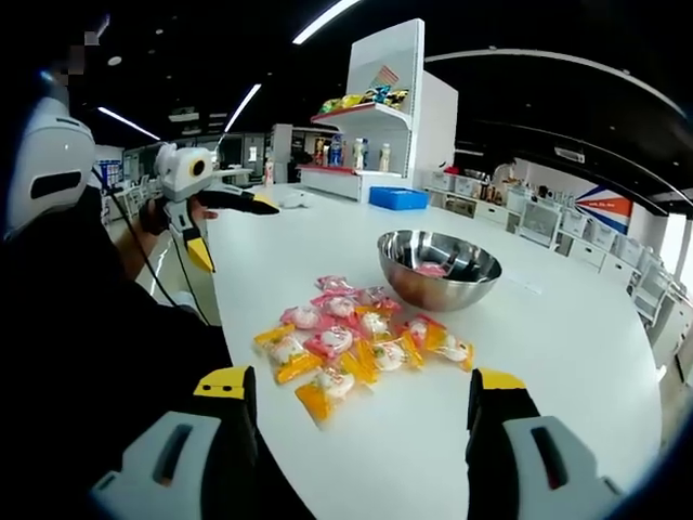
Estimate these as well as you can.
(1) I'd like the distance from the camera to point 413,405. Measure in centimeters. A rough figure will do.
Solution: Approximately 19 cm.
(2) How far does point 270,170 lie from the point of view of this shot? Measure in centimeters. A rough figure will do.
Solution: Approximately 155 cm.
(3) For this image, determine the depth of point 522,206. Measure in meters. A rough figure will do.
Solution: Approximately 1.80 m.
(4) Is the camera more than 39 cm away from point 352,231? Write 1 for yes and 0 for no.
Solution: 1
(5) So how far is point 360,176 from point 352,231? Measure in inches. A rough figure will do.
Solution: Approximately 20 in.
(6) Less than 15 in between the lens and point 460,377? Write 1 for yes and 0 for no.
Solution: 1
